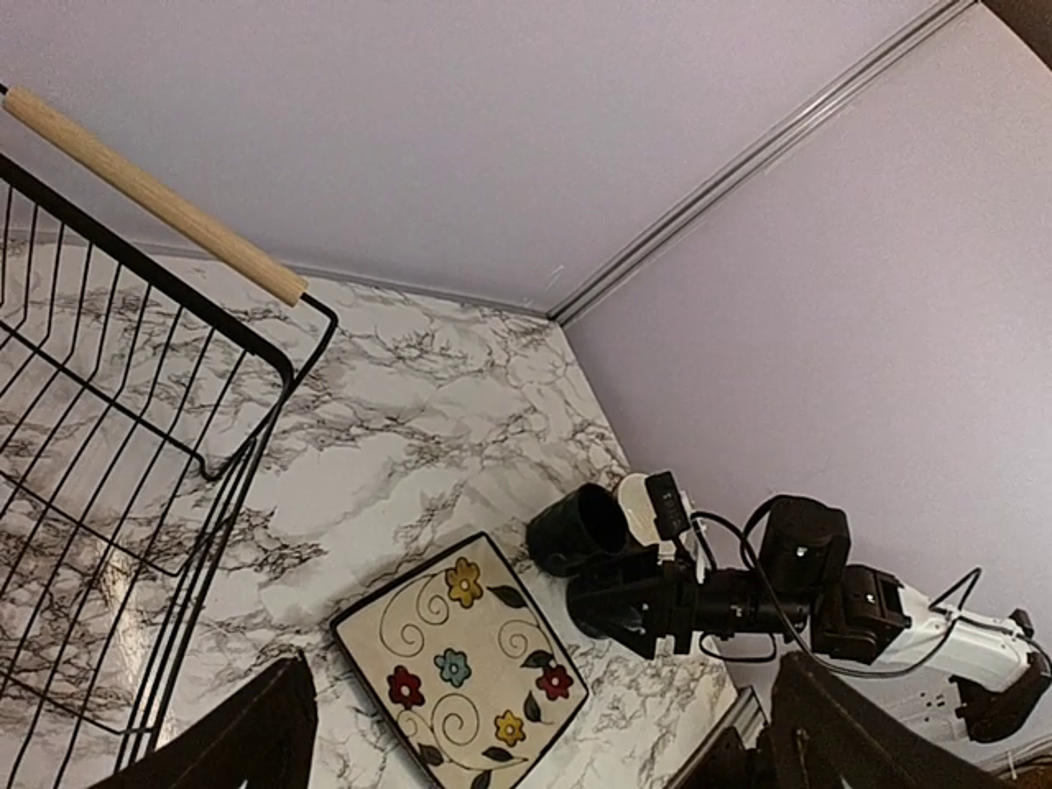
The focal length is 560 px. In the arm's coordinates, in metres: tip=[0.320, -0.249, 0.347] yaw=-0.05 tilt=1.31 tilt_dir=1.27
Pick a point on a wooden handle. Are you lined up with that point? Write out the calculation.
Wooden handle: at (115, 163)
Going straight down, the gripper lands at: (193, 752)
Offset right in the picture: about -0.204 m
Offset up in the picture: about 0.243 m
Picture right, in the arm's axes = (cos(yaw), sin(yaw)) = (cos(-0.05), sin(-0.05)) = (0.999, -0.050)
Picture up, in the arm's axes = (-sin(yaw), cos(yaw)) = (0.050, 0.999)
Move = offset right * picture right + offset up * picture up = -0.204 * (0.999, -0.050) + 0.243 * (0.050, 0.999) = (-0.192, 0.253) m
New position = tip + move = (0.320, -0.249) + (-0.192, 0.253) = (0.128, 0.004) m
Distance to move = sqrt((-0.192)^2 + 0.253^2) = 0.318 m
Lined up (within 0.02 m)? 0.318 >= 0.02, so no
